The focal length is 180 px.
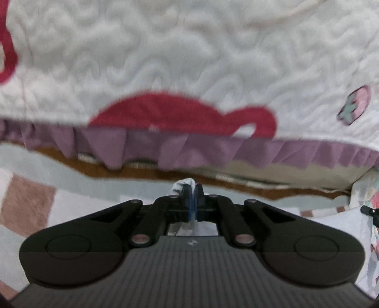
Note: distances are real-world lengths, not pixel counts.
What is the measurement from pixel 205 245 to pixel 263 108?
0.15 metres

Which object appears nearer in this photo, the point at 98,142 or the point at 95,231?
the point at 95,231

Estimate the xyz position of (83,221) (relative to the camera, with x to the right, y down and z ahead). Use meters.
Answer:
(-0.050, 0.030, 0.066)

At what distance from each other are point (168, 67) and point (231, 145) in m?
0.11

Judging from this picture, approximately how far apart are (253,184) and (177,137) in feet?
0.44

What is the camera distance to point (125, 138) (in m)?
0.18

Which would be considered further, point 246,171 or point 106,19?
point 246,171

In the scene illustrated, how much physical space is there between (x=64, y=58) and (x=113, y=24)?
69mm

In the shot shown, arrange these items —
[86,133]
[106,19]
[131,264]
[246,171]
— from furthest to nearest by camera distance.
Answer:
[246,171] → [86,133] → [106,19] → [131,264]

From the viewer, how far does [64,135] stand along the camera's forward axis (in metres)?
0.16

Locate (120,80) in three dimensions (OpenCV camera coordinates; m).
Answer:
(-0.069, -0.072, 0.153)

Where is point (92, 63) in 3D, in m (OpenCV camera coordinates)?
(-0.101, -0.093, 0.143)

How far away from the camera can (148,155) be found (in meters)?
0.19

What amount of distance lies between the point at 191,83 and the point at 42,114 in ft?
0.59

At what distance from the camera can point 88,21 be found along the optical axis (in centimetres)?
11.7

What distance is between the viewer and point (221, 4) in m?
0.11

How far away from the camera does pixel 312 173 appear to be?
231 mm

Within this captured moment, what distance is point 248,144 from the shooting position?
19.4 centimetres

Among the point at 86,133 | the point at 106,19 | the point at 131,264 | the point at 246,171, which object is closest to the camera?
the point at 131,264

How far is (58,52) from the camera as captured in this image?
0.426 ft

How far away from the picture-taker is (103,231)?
2.49 inches

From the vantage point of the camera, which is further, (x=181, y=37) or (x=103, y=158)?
(x=103, y=158)

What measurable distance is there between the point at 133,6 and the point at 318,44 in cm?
17.5
